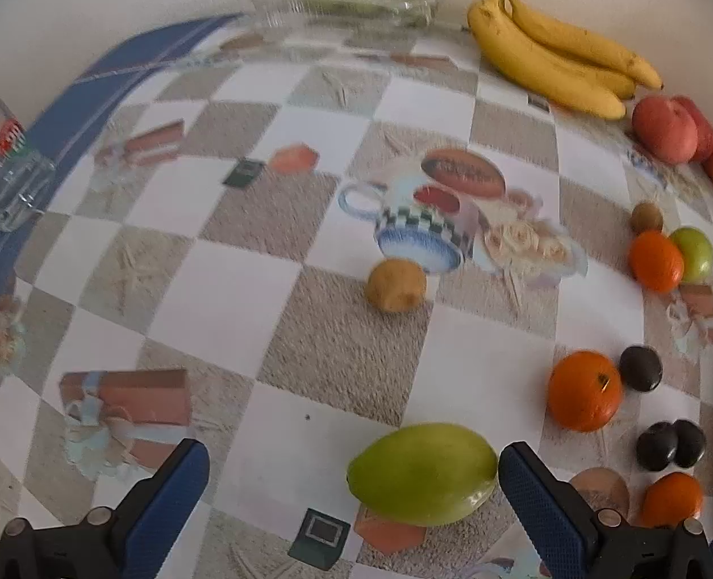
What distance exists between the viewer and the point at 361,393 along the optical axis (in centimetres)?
14.3

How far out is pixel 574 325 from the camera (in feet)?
0.513

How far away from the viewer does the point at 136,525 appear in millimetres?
53

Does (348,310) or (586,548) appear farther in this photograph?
(348,310)

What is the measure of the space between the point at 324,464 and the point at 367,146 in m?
0.181

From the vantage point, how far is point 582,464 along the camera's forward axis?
0.126 m

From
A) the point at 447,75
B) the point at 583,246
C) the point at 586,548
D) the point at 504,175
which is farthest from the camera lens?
the point at 447,75

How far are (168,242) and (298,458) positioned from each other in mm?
139

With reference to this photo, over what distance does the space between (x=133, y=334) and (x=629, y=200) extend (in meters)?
0.336

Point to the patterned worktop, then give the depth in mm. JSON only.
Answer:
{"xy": [243, 303], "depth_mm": 162}

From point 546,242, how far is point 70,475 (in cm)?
29.6

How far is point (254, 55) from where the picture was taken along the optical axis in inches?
10.77

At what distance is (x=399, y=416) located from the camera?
13.8 centimetres

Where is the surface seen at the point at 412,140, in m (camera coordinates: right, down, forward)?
(0.036, -0.098, 0.211)

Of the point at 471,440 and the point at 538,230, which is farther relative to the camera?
the point at 538,230

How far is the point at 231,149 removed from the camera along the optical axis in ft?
0.690

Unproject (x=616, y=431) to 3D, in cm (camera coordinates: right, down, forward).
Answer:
(13.5, 6.7, 13.1)

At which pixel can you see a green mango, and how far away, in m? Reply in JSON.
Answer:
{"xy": [421, 474], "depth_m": 0.098}

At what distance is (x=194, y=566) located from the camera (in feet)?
0.345
